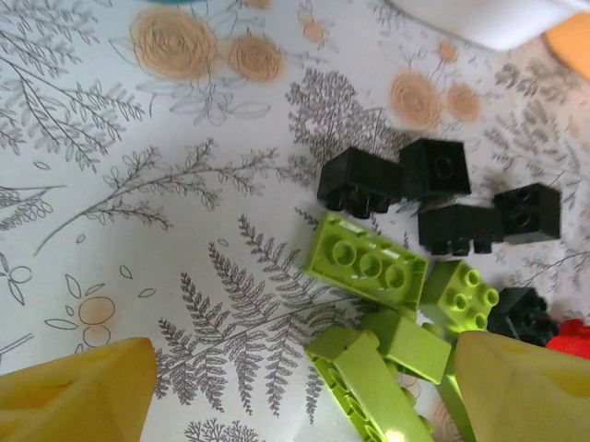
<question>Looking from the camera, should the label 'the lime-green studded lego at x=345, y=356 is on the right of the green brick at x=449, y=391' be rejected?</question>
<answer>yes</answer>
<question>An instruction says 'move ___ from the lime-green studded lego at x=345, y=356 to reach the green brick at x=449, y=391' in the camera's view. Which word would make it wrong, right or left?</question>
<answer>left</answer>
